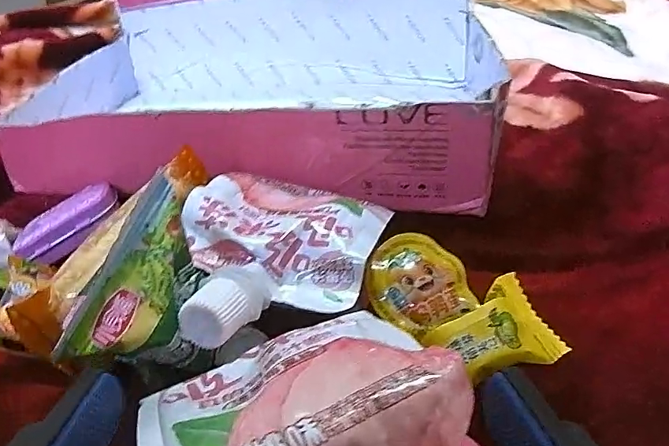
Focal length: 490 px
Input: Scanning the image column by column from left to right, which do you reach first, the white cap at (235, 297) or the yellow wrapper at (498, 336)?
Output: the white cap
Input: Camera's view: is leftward or rightward the way to push the white cap at (235, 297) so it ends up touching the yellow wrapper at (498, 336)?
Output: rightward
